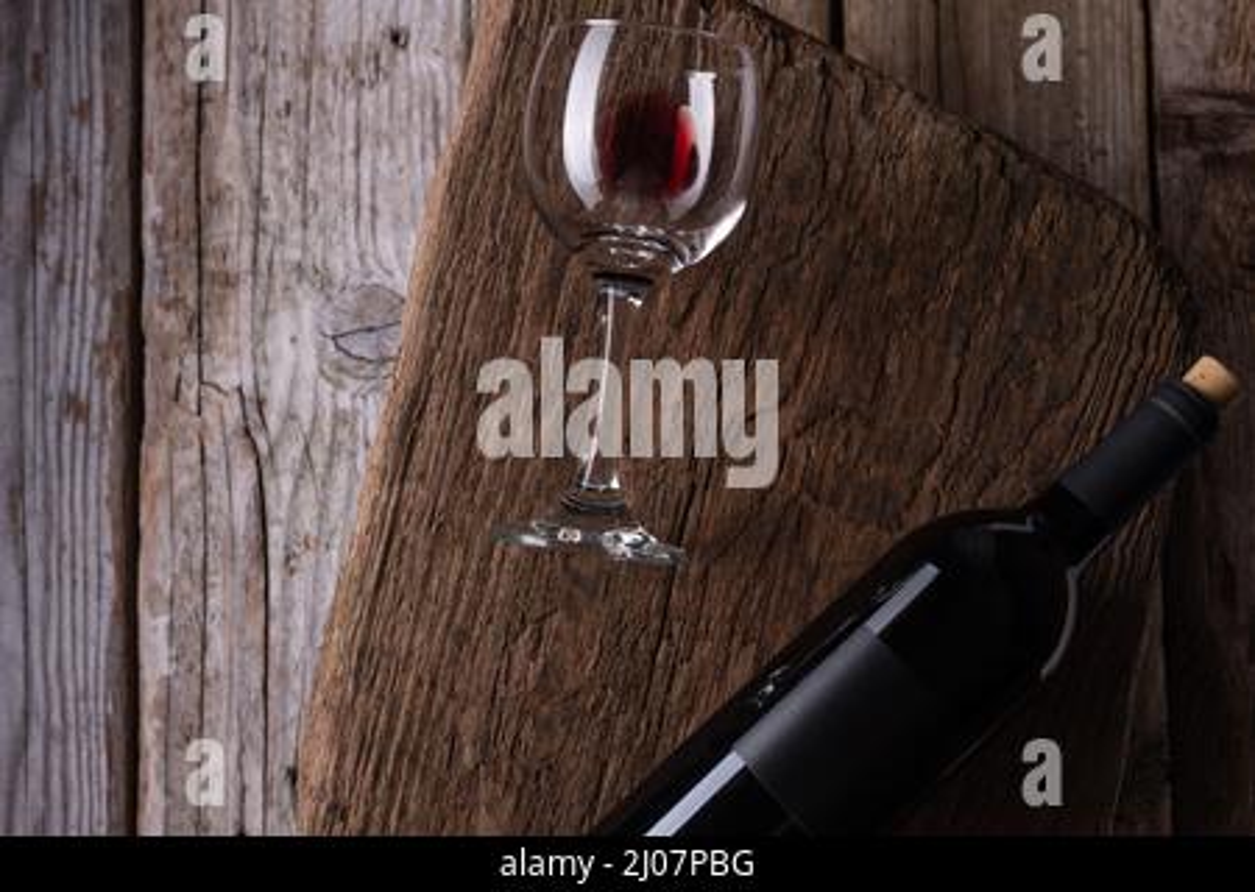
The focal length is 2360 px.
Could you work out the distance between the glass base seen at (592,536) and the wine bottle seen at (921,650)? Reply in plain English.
Roughly 0.141 m.
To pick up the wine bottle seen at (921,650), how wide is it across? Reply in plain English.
Probably around 0.071 m.
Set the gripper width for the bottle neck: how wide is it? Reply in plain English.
Around 0.027 m across.
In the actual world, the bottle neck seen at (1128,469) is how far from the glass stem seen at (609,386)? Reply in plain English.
About 0.236 m apart.
